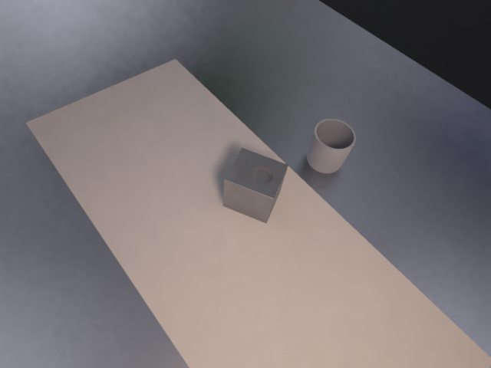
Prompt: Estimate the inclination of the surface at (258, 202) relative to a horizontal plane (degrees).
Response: 90°

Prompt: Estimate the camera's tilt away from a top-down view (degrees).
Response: 33°

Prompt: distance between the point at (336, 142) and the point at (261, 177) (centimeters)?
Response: 17.0 cm

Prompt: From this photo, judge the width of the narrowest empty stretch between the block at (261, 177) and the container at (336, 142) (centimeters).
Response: 6.9 cm

